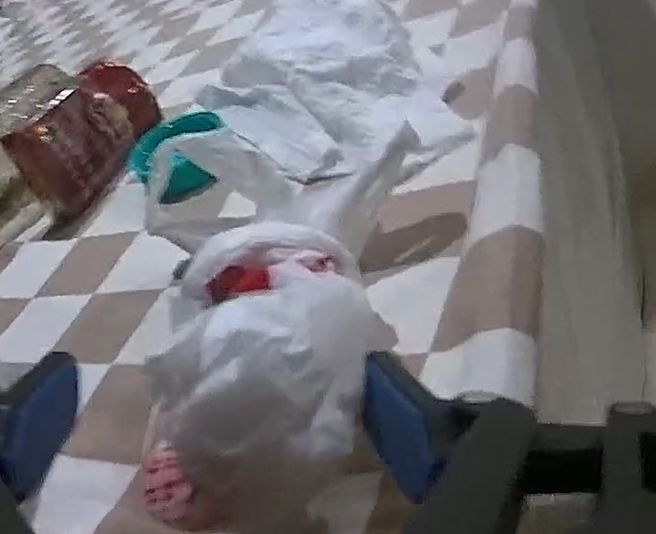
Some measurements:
The camera is separated from point (x=136, y=523) by 0.189m.
The range from the camera to point (x=484, y=151) is 0.259m.
The estimated depth of point (x=494, y=209) from the camera is 0.231m.
Of the pair point (x=451, y=338) and point (x=534, y=81), the one farther out is point (x=534, y=81).
From the viewpoint of this photo, point (x=539, y=235) is 0.219m away.
Measured point to point, point (x=539, y=235) and point (x=494, y=209) are 0.020m apart.
